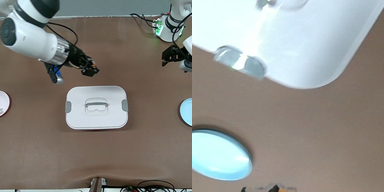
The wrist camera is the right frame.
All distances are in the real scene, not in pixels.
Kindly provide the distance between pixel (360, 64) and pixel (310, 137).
23.1 centimeters.
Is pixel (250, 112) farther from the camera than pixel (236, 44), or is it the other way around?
Pixel (250, 112).
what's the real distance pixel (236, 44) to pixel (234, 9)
4.7 centimeters.
